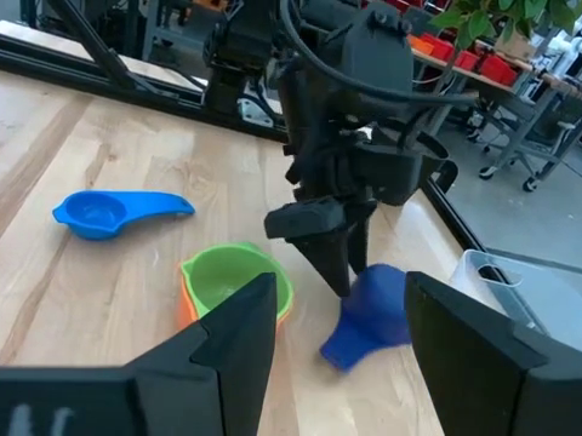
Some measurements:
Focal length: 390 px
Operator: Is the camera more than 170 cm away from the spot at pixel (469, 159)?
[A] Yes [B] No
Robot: A
